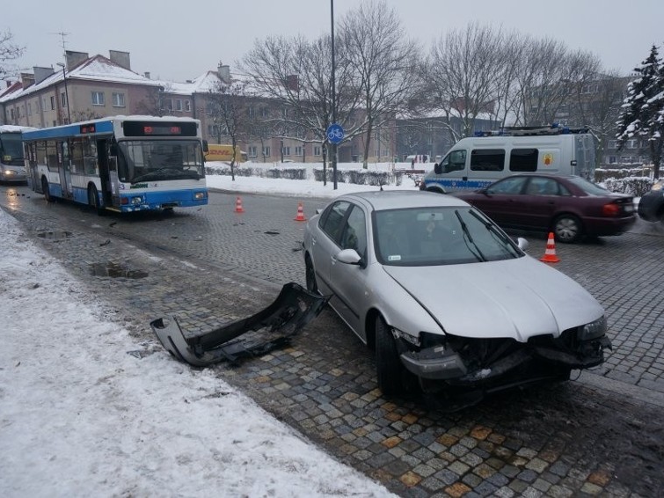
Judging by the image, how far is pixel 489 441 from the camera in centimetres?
356

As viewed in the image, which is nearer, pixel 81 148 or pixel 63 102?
pixel 81 148

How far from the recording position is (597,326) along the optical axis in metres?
3.85

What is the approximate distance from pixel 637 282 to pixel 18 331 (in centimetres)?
846

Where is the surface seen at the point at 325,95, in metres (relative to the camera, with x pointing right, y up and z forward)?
(-0.41, 10.61, 34.31)

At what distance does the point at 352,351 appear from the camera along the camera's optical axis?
5223 mm

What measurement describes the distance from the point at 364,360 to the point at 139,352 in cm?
228

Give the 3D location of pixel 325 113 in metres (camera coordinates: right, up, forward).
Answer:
(-0.41, 9.36, 34.43)

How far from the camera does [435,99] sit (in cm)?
3518

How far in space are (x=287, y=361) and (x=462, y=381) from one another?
2.07 metres

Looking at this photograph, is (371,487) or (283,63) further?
(283,63)

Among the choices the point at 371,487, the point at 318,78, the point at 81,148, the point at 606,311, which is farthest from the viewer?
the point at 318,78

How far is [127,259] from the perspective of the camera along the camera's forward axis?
32.4 feet

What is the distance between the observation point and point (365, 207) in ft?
17.8

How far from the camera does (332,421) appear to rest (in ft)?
12.8

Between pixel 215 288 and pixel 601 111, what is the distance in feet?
151

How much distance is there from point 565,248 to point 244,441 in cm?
891

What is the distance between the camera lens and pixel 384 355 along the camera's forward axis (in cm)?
404

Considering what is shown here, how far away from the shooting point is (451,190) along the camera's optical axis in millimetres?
15642

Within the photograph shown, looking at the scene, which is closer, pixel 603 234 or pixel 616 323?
pixel 616 323

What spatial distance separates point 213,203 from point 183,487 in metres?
18.7

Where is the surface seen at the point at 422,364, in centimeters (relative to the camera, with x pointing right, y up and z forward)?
(64, -82, 350)

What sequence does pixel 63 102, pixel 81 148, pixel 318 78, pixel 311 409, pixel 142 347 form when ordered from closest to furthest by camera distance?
pixel 311 409 → pixel 142 347 → pixel 81 148 → pixel 318 78 → pixel 63 102
